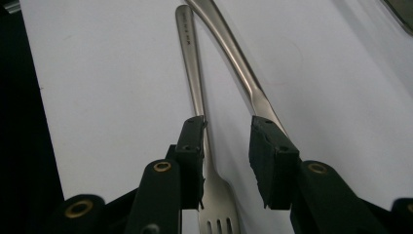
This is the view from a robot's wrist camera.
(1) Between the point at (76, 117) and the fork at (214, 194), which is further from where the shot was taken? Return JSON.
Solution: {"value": "point at (76, 117)"}
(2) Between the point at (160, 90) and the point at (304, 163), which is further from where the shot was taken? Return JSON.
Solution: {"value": "point at (160, 90)"}
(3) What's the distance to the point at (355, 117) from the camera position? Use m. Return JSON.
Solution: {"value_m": 0.136}
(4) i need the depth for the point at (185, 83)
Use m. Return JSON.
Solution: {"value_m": 0.151}
